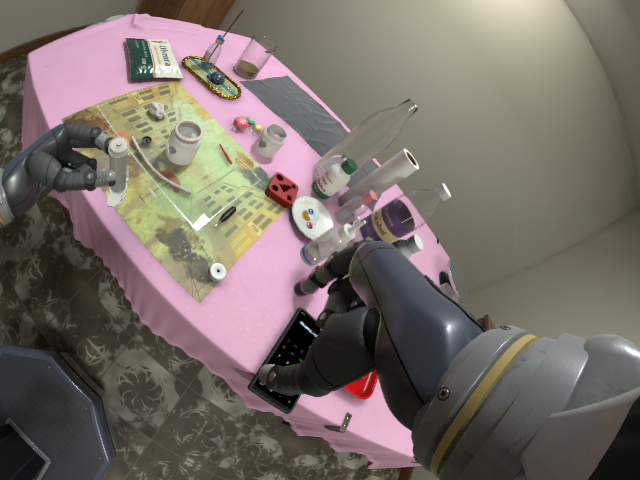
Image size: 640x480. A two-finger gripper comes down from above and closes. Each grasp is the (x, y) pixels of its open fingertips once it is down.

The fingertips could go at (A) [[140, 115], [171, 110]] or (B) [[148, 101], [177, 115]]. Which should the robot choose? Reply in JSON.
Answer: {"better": "A", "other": "slips"}

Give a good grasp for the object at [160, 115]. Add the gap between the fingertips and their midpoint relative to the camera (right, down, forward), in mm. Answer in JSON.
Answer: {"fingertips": [[141, 106], [171, 121]], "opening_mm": 76, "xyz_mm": [-318, -244, 361]}

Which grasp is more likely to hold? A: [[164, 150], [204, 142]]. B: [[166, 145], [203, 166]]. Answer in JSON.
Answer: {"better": "A", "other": "slips"}

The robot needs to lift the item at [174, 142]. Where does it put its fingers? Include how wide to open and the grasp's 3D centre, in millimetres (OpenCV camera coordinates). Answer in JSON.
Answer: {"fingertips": [[164, 135], [204, 149]], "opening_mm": 77, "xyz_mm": [-228, -165, 350]}

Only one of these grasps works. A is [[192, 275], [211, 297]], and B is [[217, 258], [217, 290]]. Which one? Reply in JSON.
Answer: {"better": "B", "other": "misses"}

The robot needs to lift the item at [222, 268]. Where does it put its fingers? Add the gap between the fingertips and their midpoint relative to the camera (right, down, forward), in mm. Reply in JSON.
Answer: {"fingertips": [[203, 261], [227, 285]], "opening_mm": 50, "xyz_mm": [-154, 49, 339]}

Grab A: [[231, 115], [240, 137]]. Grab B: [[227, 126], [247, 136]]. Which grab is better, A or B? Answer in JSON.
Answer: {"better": "A", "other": "misses"}

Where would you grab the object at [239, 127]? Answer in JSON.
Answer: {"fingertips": [[229, 121], [249, 130]]}

